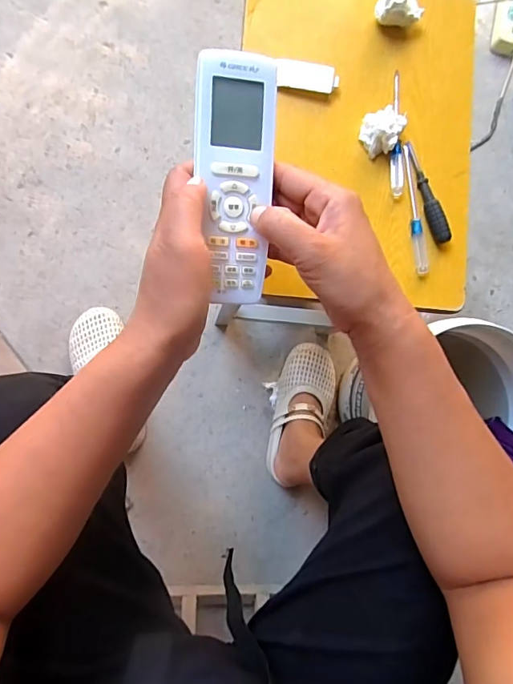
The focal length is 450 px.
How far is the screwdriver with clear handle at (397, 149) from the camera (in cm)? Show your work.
Edges: (395, 72), (400, 197)
True span across the line of sight ~ 12.0 cm
Apparent span = sqrt((400 - 395)**2 + (197 - 72)**2) = 125 px
Depth = focal length * true span / apparent span = 450 * 12.0 / 125 = 43.2 cm
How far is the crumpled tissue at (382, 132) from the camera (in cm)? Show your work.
Edges: (404, 115), (370, 159)
True span across the line of sight ~ 5.2 cm
Apparent span = sqrt((404 - 370)**2 + (159 - 115)**2) = 56 px
Depth = focal length * true span / apparent span = 450 * 5.2 / 56 = 41.8 cm
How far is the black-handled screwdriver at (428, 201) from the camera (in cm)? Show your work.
Edges: (410, 144), (444, 245)
True span across the line of sight ~ 10.2 cm
Apparent span = sqrt((444 - 410)**2 + (245 - 144)**2) = 107 px
Depth = focal length * true span / apparent span = 450 * 10.2 / 107 = 42.9 cm
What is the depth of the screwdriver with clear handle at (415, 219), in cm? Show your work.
Edges: (404, 144), (423, 277)
True span across the line of sight ~ 12.9 cm
Apparent span = sqrt((423 - 404)**2 + (277 - 144)**2) = 134 px
Depth = focal length * true span / apparent span = 450 * 12.9 / 134 = 43.3 cm
